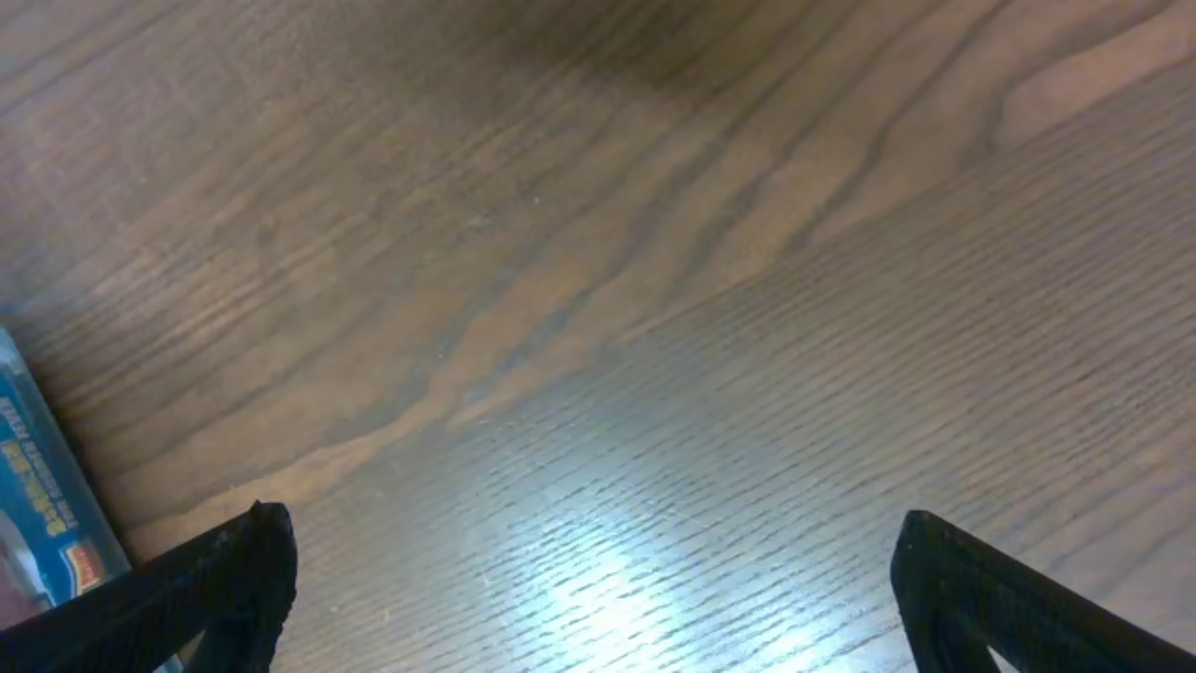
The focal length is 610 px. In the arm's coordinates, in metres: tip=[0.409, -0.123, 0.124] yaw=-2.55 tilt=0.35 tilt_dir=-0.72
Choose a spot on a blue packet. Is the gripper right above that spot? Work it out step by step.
Blue packet: at (60, 548)
Going straight down, the gripper lands at: (628, 395)
Gap right in the picture ≈ -0.223 m
Gap up in the picture ≈ -0.062 m
Picture right, in the arm's axes = (cos(yaw), sin(yaw)) = (cos(-2.55), sin(-2.55)) = (-0.830, -0.558)
Picture up, in the arm's axes = (-sin(yaw), cos(yaw)) = (0.558, -0.830)
Move = gap right × picture right + gap up × picture up = -0.223 × (-0.830, -0.558) + (-0.062) × (0.558, -0.830) = (0.150, 0.176) m
Target = tip + move = (0.409, -0.123) + (0.150, 0.176) = (0.559, 0.053) m
Length of the move = √(0.150² + 0.176²) = 0.231 m
Lined up (within 0.02 m)? 0.231 ≥ 0.02, so no
